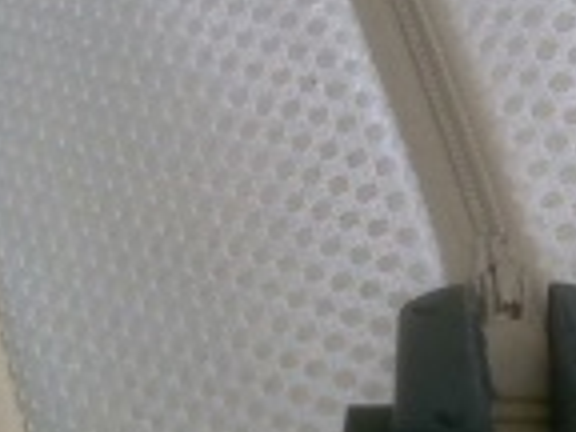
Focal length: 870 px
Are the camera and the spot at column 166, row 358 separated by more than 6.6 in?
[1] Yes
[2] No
2
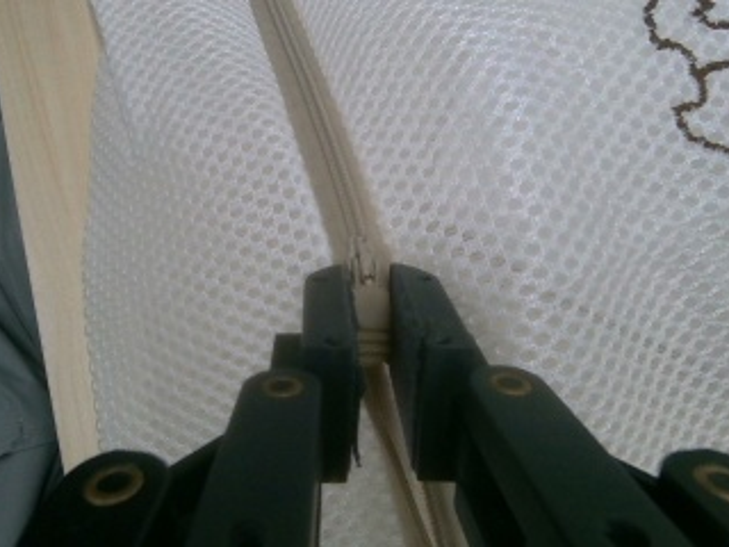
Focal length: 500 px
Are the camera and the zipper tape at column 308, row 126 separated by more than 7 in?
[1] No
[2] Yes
1
